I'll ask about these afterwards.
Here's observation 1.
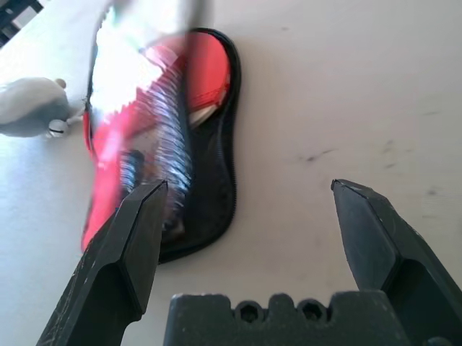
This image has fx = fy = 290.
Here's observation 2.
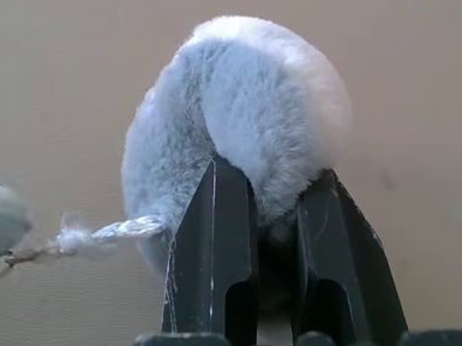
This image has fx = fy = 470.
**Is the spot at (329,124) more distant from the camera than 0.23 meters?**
no

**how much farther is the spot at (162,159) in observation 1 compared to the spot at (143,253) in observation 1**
Close to 0.107 meters.

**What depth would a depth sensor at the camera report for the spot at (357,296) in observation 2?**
0.077 meters or so.

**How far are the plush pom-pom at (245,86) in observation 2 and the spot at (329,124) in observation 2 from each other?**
My estimate is 0.021 meters.

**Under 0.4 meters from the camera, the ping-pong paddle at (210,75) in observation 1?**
yes

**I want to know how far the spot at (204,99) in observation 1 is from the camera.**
That's 0.244 meters.

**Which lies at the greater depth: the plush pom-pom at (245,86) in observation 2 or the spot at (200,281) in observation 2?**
That's the plush pom-pom at (245,86) in observation 2.

